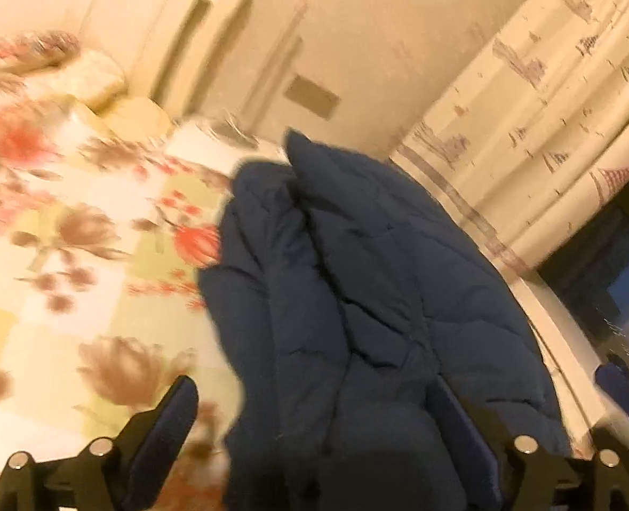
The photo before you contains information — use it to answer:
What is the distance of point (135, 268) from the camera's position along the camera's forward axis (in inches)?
8.02

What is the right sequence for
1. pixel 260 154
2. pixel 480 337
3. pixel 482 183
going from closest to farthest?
pixel 480 337
pixel 482 183
pixel 260 154

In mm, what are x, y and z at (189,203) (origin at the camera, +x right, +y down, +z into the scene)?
(-117, -51, 293)

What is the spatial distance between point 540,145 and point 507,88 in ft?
0.841

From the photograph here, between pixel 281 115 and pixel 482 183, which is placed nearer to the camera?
pixel 482 183

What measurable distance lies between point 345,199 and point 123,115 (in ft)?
2.666

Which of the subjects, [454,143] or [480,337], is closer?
[480,337]

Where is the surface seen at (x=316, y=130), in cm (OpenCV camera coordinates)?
(0.6, -42.8, 107.4)

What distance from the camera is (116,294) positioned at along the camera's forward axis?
180 millimetres

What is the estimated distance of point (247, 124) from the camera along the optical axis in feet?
3.332

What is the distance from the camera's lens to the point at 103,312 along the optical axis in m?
0.165

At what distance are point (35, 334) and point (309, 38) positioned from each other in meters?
1.043

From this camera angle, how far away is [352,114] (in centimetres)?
105.6

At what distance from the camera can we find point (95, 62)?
25.32 inches

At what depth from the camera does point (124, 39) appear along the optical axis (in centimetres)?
71.1

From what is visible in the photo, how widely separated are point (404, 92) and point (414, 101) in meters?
0.053

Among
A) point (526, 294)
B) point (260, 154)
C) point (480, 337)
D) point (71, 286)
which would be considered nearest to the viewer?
point (480, 337)

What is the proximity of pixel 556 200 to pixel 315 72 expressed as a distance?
2.617 ft

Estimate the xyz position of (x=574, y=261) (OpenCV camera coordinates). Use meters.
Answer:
(0.877, -0.007, 0.858)

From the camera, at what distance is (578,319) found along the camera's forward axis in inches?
33.10

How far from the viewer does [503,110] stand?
2.460 feet

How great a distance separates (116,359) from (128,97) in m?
0.927

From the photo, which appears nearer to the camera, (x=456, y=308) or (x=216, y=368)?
(x=456, y=308)
